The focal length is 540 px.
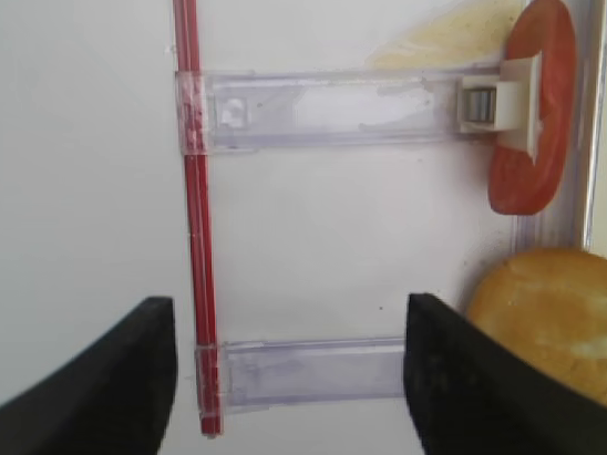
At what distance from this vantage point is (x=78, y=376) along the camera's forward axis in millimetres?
83

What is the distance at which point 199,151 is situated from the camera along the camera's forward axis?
0.862ft

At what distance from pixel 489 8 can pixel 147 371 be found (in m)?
0.232

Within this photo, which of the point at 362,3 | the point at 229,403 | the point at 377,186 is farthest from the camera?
the point at 229,403

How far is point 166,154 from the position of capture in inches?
10.33

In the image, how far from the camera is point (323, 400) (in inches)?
11.86

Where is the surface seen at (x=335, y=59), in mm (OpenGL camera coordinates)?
(15, 80, -256)

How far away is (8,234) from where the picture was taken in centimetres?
26.8

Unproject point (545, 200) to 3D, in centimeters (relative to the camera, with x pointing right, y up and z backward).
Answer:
(9.8, 1.1, -22.5)

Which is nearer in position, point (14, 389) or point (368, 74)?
point (368, 74)

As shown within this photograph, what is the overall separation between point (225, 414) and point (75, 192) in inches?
5.61

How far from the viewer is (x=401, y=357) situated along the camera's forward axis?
29.7 cm

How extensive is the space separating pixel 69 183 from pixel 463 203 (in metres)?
0.196

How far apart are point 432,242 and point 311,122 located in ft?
0.289

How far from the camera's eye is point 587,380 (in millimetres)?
246

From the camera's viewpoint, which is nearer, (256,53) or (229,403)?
(256,53)

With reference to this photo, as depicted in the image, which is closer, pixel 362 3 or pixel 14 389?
pixel 362 3

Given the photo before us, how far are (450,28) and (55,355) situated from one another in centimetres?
25.8

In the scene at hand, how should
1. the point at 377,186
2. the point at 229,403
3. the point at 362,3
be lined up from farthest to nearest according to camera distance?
the point at 229,403 → the point at 377,186 → the point at 362,3

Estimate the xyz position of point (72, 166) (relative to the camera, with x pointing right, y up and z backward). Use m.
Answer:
(-0.112, 0.030, -0.262)

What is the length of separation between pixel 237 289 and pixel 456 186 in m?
0.124

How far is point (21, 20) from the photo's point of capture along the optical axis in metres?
0.244

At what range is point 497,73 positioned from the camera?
0.844 feet
